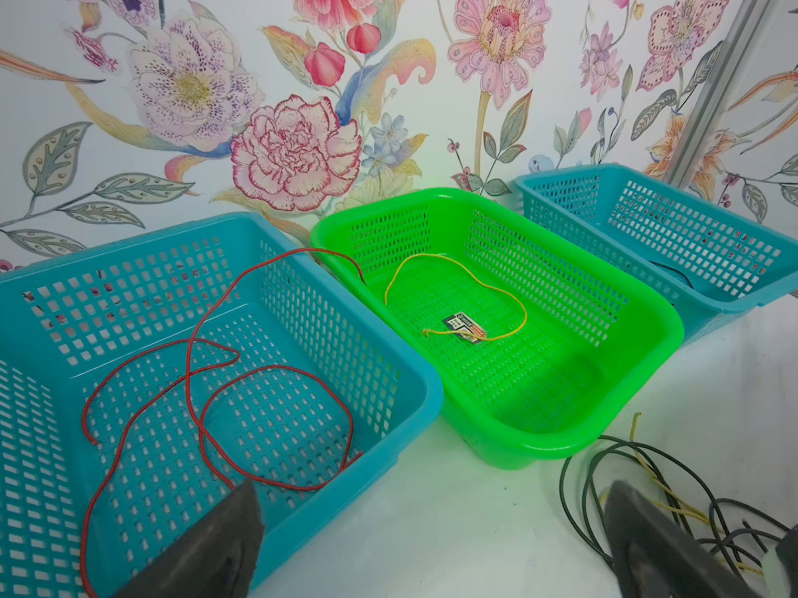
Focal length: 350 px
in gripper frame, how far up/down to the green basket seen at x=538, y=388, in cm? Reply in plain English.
In gripper coordinates, the vertical correction needed to align with the green basket seen at x=538, y=388 is 16.2 cm down.
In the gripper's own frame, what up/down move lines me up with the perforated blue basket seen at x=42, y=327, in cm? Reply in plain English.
It's 7.9 cm down.
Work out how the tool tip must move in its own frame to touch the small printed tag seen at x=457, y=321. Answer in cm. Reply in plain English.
It's 3.1 cm right, 13.5 cm down and 33.3 cm forward in the gripper's frame.
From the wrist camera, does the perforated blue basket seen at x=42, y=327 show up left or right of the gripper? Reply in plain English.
I'm going with left.
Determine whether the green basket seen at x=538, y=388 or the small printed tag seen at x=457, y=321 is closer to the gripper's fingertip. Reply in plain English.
The green basket is the nearer one.
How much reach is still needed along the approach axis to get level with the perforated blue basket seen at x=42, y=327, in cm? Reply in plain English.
Looks like 22.1 cm.
